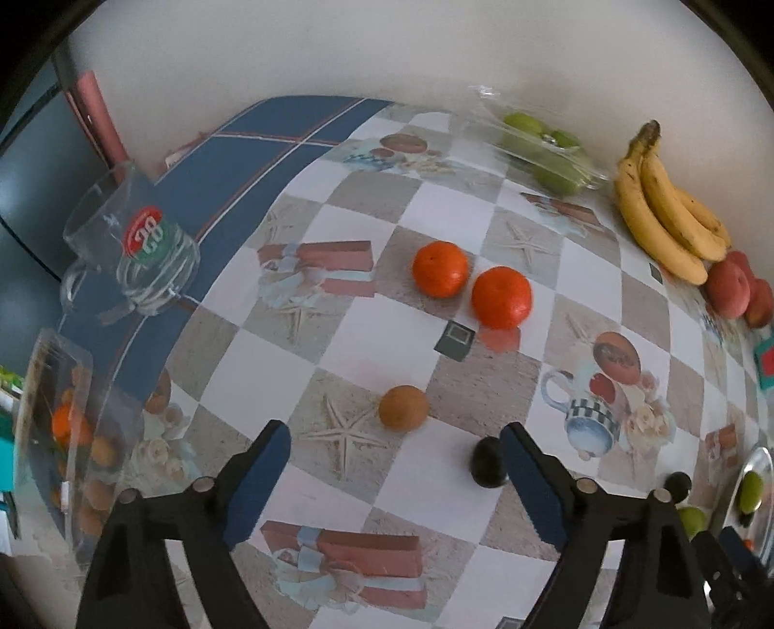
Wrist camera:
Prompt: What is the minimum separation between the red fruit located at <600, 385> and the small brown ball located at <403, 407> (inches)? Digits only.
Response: 4.8

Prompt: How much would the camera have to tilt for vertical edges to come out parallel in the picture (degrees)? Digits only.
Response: 63

